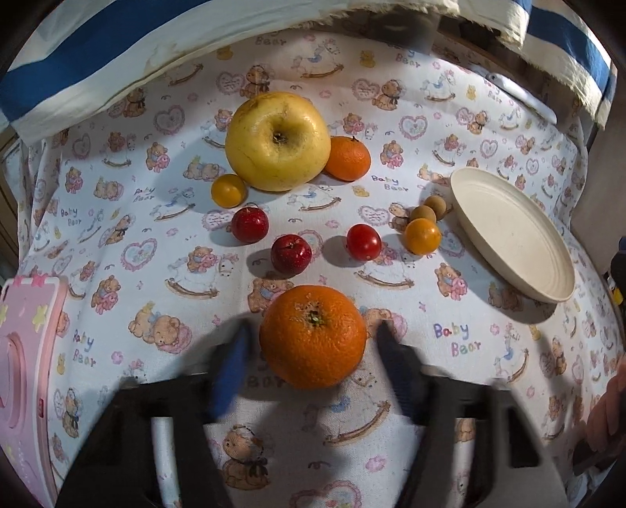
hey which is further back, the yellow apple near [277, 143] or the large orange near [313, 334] yellow apple
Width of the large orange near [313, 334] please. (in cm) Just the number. 4.6
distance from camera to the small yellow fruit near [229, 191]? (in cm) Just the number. 17.6
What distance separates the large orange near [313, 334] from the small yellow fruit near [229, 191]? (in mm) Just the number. 136
